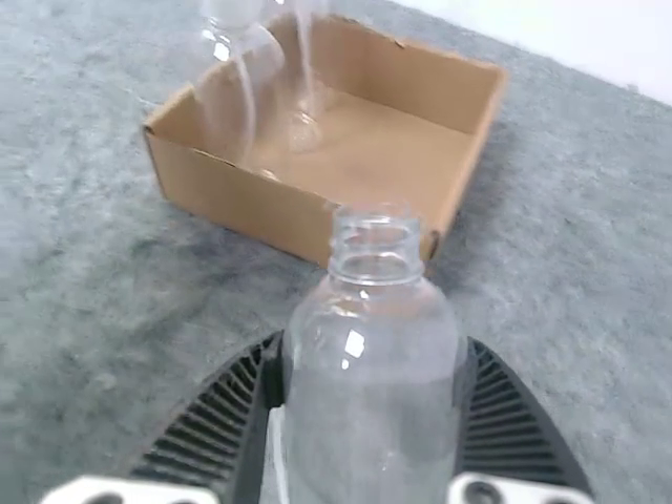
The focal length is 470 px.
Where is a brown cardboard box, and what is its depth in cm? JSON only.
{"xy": [406, 126], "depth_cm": 33.0}
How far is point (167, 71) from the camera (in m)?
0.35
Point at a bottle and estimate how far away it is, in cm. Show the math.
Position in the image: (374, 349)
Edge pixels: (284, 354), (466, 354)
Span in pixels = 466 - 284 = 182 px
Physical span: about 4.4 cm
Distance from the camera = focal length * physical span / span in pixels = 470 * 4.4 / 182 = 11.4 cm
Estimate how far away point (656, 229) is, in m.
0.29
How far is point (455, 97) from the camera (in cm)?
31.2
